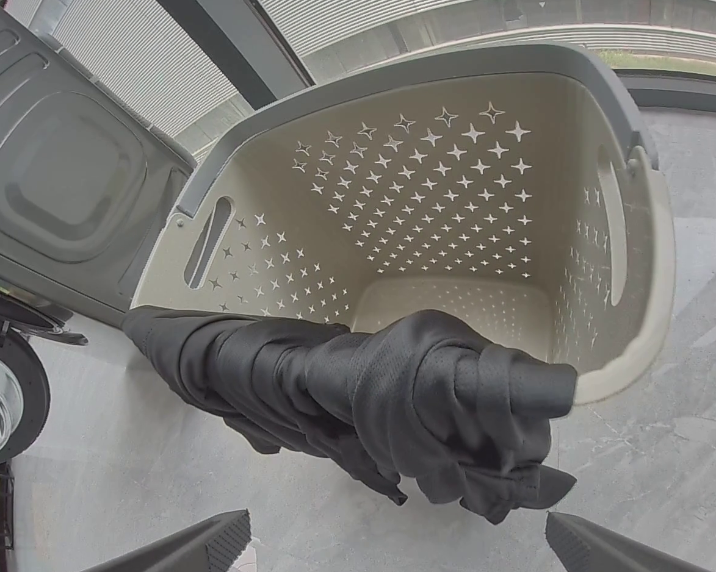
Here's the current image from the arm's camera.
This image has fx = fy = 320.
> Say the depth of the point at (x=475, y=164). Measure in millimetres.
304 mm.
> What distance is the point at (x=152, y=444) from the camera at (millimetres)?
Estimated at 710 mm.
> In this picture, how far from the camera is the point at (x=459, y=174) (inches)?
It's about 12.7 in away.
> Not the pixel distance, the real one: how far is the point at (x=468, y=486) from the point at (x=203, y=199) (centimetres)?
36.2 cm or so.
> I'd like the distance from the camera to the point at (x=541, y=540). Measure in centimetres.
It's 27.6 cm away.
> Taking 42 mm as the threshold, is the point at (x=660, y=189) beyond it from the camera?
Yes.
